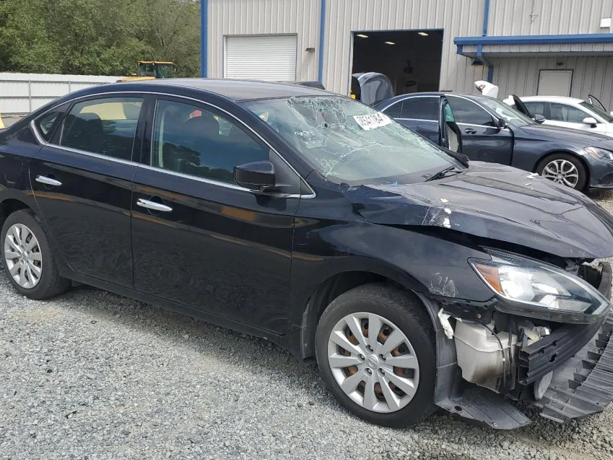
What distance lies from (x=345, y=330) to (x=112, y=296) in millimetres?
2525

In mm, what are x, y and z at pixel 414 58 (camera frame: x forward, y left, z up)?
(32225, -5272, 8383)

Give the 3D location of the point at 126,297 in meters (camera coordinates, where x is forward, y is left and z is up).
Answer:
(4.55, 1.27, -0.47)

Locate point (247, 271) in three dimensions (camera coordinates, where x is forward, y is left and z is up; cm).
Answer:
(369, 33, -23)

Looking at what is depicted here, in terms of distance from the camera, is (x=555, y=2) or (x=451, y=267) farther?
(x=555, y=2)

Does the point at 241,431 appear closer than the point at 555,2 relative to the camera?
Yes

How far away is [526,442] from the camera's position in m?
3.27

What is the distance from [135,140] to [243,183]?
1.12 meters

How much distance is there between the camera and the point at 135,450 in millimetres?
3087

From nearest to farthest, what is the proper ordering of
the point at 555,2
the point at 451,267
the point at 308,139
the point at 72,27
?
the point at 451,267 < the point at 308,139 < the point at 555,2 < the point at 72,27

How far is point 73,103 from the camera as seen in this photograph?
15.5ft

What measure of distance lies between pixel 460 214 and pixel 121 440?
1.99m

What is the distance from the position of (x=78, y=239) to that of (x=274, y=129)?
1.71m

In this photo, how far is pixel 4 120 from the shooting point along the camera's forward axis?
1029 inches

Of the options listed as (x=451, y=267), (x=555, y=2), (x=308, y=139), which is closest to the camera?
(x=451, y=267)

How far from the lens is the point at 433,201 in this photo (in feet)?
10.9

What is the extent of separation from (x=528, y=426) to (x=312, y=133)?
6.65ft

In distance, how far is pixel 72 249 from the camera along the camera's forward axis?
4554mm

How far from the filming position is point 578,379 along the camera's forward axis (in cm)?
337

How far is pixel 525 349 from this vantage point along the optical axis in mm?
3021

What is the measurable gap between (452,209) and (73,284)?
3.13 meters

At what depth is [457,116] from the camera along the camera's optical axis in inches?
414

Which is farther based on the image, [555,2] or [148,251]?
[555,2]
